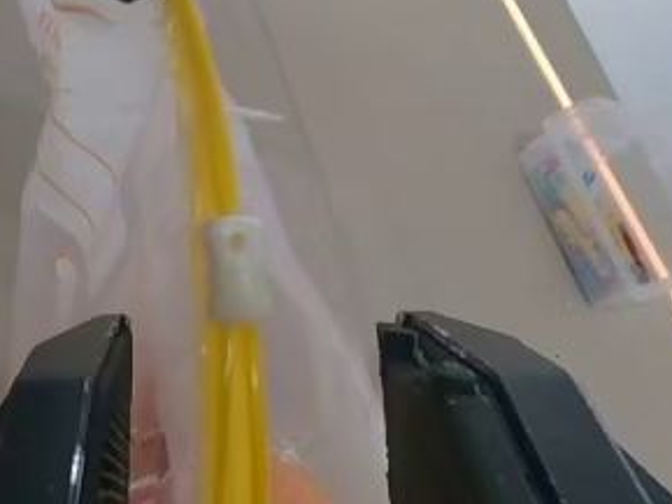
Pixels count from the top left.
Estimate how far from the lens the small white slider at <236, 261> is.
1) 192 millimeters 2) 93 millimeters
2) 93 millimeters
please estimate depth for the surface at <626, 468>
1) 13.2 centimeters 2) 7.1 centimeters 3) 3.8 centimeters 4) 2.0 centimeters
2) 7.1 centimeters
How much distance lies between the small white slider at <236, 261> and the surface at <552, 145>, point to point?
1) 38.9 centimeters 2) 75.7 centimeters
1) 38.9 centimeters
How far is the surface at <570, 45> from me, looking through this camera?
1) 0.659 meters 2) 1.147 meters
1) 0.659 meters
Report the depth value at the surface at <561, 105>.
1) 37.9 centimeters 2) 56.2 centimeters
2) 56.2 centimeters
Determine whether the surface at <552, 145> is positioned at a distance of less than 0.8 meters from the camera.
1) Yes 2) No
1) Yes
